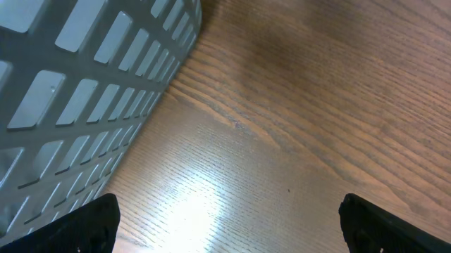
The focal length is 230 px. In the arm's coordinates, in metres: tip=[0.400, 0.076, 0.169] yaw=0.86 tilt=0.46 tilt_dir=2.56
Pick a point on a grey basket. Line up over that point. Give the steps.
Grey basket: at (94, 52)
Going straight down, the gripper lands at: (235, 154)
Gap right in the image ≈ -0.062 m
Gap up in the image ≈ 0.067 m
Image right, in the arm's axes = (cos(yaw), sin(yaw)) = (cos(0.86), sin(0.86)) = (0.652, 0.758)
Image up, in the arm's axes = (-sin(yaw), cos(yaw)) = (-0.758, 0.652)
Move = gap right * image right + gap up * image up = -0.062 * (0.652, 0.758) + 0.067 * (-0.758, 0.652) = (-0.091, -0.003) m
New position = tip + move = (0.400, 0.076) + (-0.091, -0.003) = (0.309, 0.073) m
Distance to move = sqrt((-0.091)^2 + (-0.003)^2) = 0.091 m
Lined up before moving (within 0.02 m)? 0.091 >= 0.02, so no
